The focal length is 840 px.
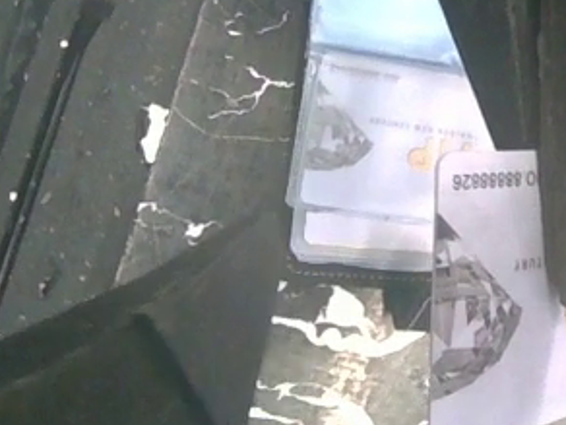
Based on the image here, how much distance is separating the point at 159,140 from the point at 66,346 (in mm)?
214

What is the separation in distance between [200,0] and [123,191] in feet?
0.24

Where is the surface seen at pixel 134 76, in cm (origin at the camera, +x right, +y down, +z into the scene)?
(-5.0, -4.8, 31.2)

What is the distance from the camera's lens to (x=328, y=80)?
30.2cm

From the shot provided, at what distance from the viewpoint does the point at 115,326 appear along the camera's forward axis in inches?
4.28

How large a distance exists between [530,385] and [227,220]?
0.17 meters

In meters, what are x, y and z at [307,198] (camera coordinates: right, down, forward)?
(0.009, -0.005, 0.303)

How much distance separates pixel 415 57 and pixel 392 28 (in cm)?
1.4

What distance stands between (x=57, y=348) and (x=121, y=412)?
0.045 ft

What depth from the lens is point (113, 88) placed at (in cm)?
31.3

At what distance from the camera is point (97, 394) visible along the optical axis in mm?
106

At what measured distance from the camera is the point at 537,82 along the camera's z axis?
0.16 meters

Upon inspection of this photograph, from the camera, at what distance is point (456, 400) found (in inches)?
6.25

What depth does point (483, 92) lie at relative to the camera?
164 mm

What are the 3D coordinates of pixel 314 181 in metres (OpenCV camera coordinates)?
(0.012, -0.011, 0.303)

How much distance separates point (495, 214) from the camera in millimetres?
156

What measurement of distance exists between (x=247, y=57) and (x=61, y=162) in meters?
0.07

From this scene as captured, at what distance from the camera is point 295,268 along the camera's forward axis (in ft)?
1.03
